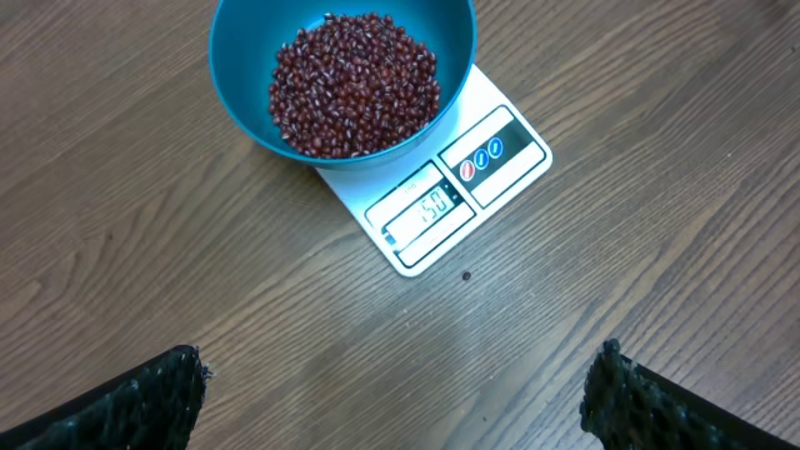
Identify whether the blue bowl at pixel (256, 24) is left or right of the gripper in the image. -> Left.
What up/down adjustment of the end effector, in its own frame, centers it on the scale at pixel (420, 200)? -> Down: 47 millimeters.
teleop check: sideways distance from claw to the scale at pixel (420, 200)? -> Right: 15 millimeters.
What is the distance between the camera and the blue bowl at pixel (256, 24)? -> Around 289 millimeters.
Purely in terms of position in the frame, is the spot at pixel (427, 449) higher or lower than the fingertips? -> Lower.
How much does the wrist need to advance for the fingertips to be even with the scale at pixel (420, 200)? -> Around 217 millimeters.
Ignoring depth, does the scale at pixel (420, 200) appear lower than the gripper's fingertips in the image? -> No.
